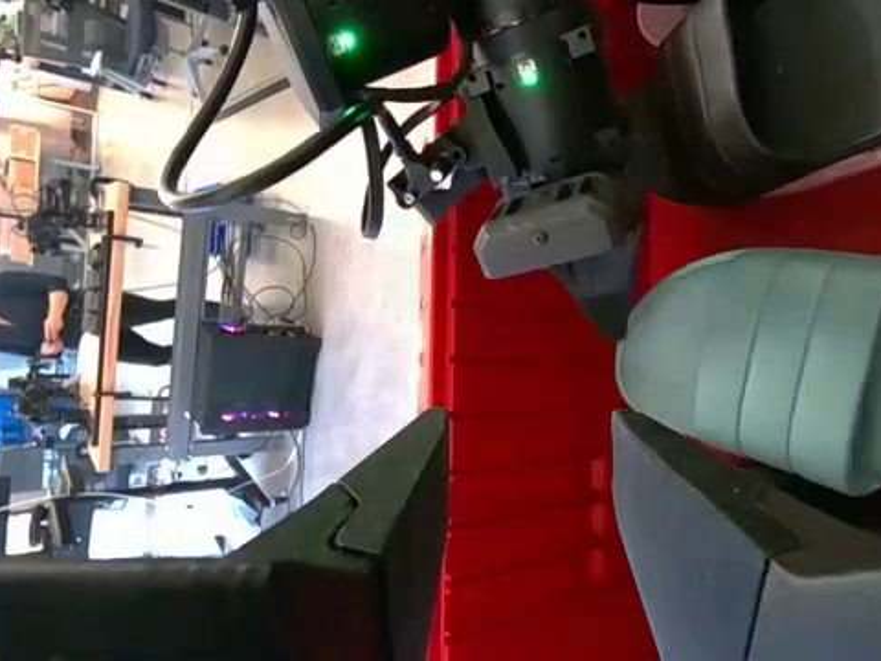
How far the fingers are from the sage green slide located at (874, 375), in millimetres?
193 mm.
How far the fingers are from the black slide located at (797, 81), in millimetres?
280 mm.
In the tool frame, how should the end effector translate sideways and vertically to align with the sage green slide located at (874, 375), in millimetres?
Right by 145 mm, down by 40 mm.
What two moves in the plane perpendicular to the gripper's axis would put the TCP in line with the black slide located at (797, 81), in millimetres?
Right by 146 mm, up by 75 mm.
